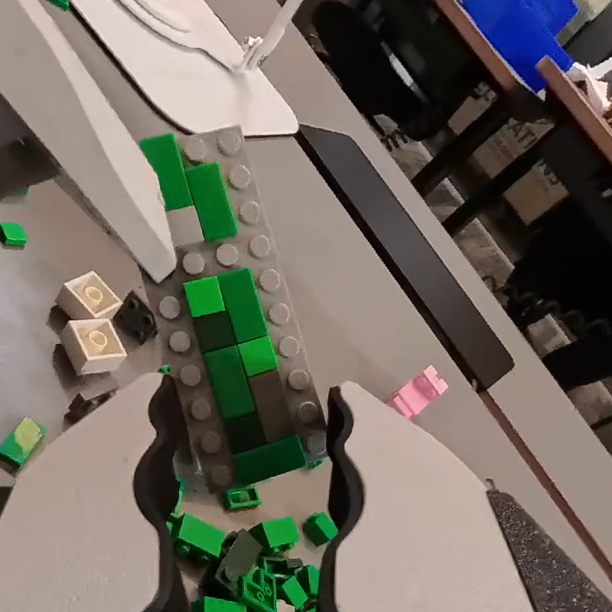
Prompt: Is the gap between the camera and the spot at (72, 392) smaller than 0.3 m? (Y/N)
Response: Y

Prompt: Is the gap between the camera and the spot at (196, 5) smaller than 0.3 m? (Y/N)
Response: N

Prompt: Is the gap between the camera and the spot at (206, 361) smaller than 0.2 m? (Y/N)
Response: Y

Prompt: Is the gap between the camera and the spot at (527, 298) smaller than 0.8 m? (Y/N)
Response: N

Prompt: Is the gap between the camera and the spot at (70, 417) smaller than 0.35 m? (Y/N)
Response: Y

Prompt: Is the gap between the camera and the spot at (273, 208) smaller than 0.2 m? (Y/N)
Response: N

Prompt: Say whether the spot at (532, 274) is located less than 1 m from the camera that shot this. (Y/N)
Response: N

